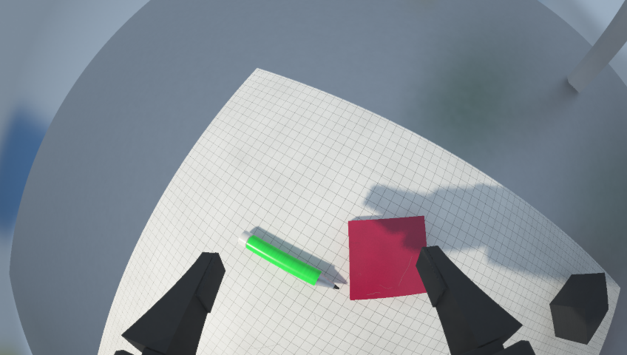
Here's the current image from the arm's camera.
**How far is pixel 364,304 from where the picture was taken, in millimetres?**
~168 mm

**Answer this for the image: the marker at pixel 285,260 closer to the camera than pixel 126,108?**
yes

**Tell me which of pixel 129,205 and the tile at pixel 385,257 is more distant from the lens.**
pixel 129,205

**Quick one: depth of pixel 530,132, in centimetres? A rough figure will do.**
~93 cm

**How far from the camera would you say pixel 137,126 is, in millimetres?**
~1293 mm

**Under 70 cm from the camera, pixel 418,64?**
no

